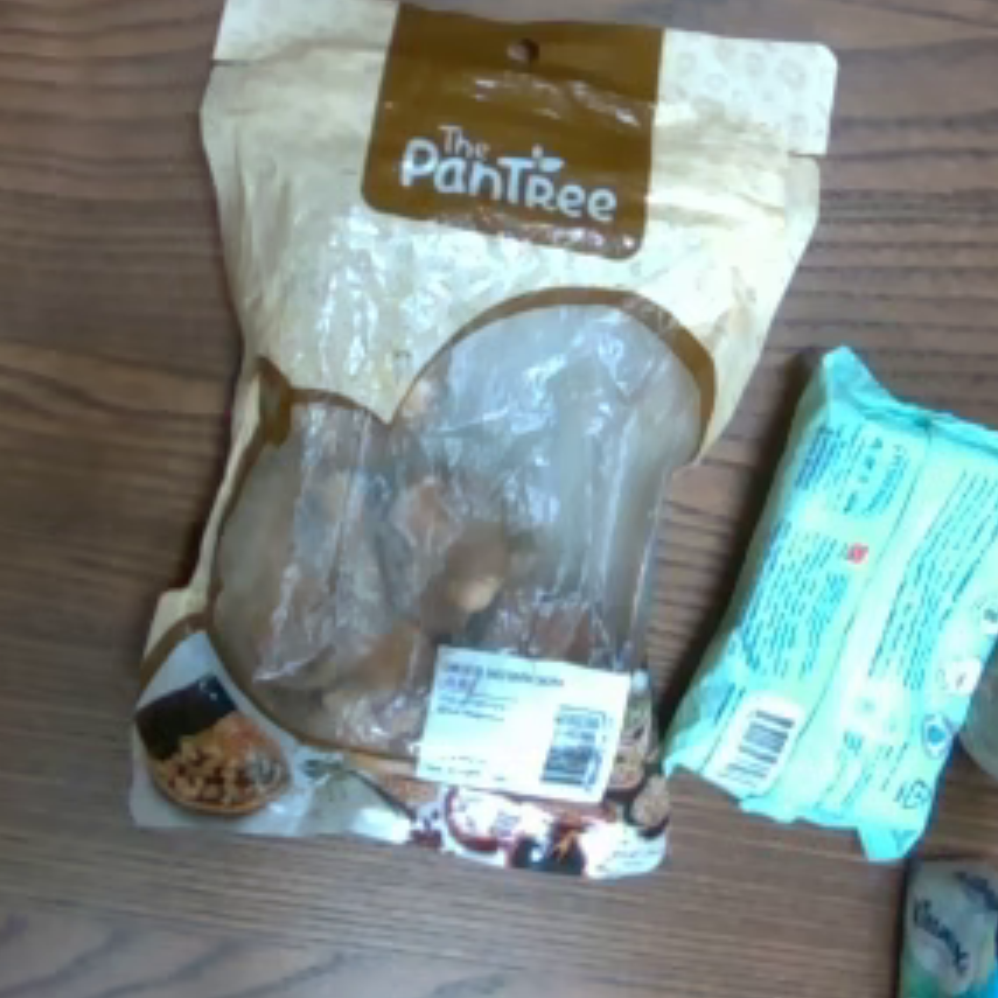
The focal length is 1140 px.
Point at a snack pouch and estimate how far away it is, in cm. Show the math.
Pixel: (520, 194)
Opposite edges: (423, 842), (526, 25)
Span in the image = √((526 - 423)² + (842 - 25)²) = 823 px
Real span ≈ 21.4 cm
Distance = focal length · real span / span in the image = 1140 · 21.4 / 823 = 29.6 cm
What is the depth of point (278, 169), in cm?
27.6
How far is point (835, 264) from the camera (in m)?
0.312
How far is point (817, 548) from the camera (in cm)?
29.4
